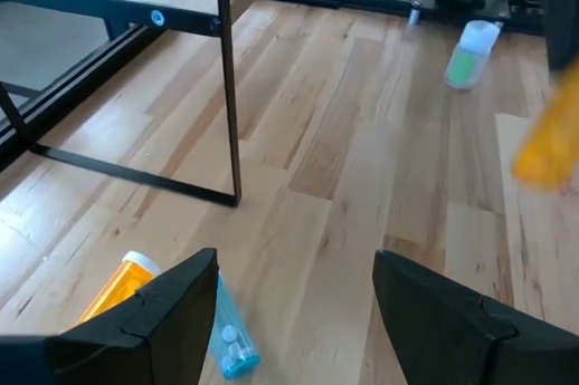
### Which is safer from a crop that removes the bottom part of the photo, the blue bottle at (x=231, y=347) or the orange bottle at (x=138, y=271)?
the orange bottle

### Scanning the photo from the right edge inward, does the orange bottle at (x=138, y=271) show up later than the blue bottle at (x=231, y=347)?
yes

### If the items were numbered upward starting from the bottom of the picture, which of the orange bottle at (x=138, y=271) or the blue bottle at (x=231, y=347) gets the larger number?
the orange bottle

### Nudge the orange bottle at (x=138, y=271) a little rightward in the picture: are the blue bottle at (x=231, y=347) and the orange bottle at (x=138, y=271) then closer together or further apart?
closer together

